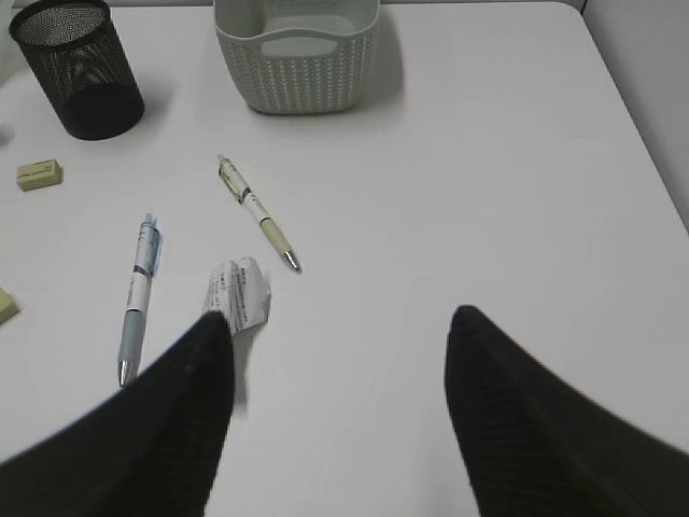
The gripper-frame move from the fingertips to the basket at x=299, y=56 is 2.8 centimeters left, 2.8 centimeters up and 37.2 centimeters forward.
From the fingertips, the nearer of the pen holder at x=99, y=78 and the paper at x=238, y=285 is the paper.
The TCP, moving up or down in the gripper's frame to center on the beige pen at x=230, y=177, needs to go 6.7 centimeters down.
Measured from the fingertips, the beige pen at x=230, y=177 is 35.9 centimeters away.
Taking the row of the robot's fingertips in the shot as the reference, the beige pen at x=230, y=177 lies above it.
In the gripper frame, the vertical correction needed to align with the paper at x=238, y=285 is 10.5 centimeters down.
